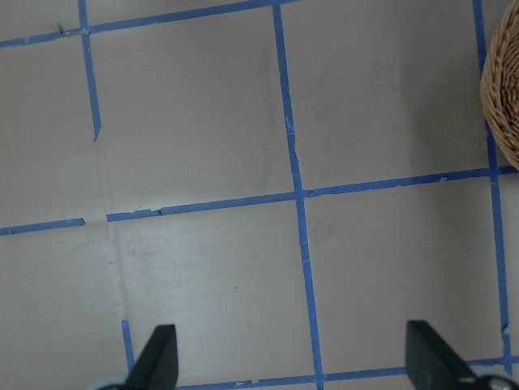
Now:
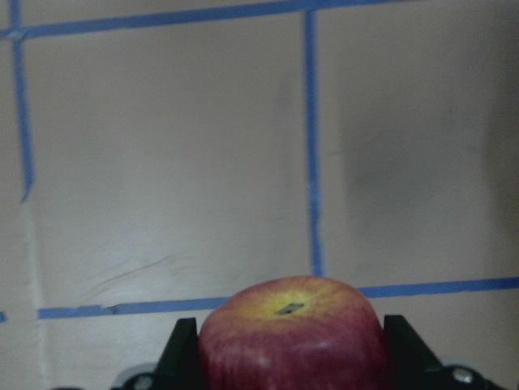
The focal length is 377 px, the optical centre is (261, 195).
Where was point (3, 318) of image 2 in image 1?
[83, 222]
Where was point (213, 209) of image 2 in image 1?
[223, 138]
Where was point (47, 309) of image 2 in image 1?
[113, 214]
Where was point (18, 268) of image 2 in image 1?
[93, 187]
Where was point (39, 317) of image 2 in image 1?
[108, 220]
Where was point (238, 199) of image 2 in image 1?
[239, 131]
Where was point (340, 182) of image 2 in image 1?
[308, 115]
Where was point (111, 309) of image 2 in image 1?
[158, 211]
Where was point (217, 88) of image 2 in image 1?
[222, 57]
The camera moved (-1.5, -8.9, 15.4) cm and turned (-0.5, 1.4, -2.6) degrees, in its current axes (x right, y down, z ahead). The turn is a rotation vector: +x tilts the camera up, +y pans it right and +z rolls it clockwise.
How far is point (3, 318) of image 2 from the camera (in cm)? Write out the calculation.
In image 1: (83, 222)
Lens distortion: small
Corrected for the turn = (83, 222) rotated by (0.5, -1.4, 2.6) degrees = (71, 211)
Parallax in y = 211 - 318 = -107 px
Pixels from centre = 211 - 195 = 16 px
Depth = (focal length * move down - pixels from centre * move ahead) / parallax = (377 * (-8.9) - 16 * 15.4) / (-107) = (-3355.3 - 246.4) / (-107) = -3601.7 / (-107) = 33.7 cm
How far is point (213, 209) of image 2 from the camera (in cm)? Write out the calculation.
In image 1: (223, 138)
Lens distortion: small
Corrected for the turn = (223, 138) rotated by (0.5, -1.4, 2.6) degrees = (216, 133)
Parallax in y = 133 - 209 = -76 px
Pixels from centre = 133 - 195 = -62 px
Depth = (focal length * move down - pixels from centre * move ahead) / parallax = (377 * (-8.9) - (-62) * 15.4) / (-76) = (-3355.3 - (-954.8)) / (-76) = -2400.5 / (-76) = 31.6 cm
